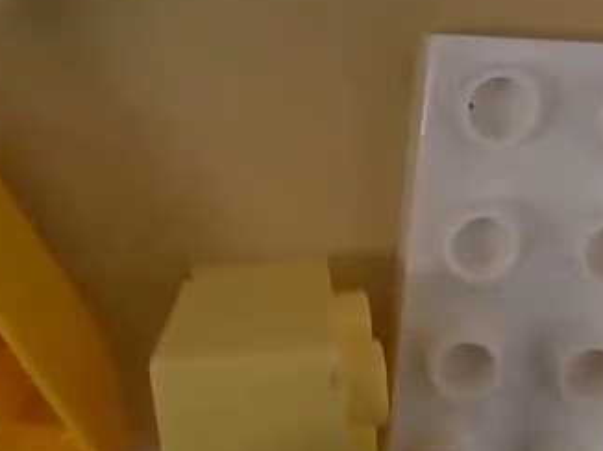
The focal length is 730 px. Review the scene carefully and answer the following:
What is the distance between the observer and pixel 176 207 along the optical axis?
0.332 feet

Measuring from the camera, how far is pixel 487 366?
102 mm

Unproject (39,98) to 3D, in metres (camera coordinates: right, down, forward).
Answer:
(-0.035, -0.017, 0.098)

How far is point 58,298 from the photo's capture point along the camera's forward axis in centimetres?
9.6

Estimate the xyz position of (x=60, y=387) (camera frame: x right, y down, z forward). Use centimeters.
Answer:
(-2.9, 1.9, 8.4)

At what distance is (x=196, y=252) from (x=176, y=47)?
0.028m

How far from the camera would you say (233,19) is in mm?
95

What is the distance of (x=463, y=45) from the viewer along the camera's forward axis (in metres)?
0.093

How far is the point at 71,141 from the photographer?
9.9 centimetres

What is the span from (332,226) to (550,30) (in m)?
0.038

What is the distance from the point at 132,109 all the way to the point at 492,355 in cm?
6.0

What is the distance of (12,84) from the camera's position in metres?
0.097

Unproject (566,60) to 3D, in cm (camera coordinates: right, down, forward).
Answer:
(3.3, -2.1, 9.2)

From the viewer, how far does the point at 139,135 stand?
0.324ft

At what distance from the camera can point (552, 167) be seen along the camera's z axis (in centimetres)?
9.5

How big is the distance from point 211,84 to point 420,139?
1.13 inches

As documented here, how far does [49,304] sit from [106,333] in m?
0.015
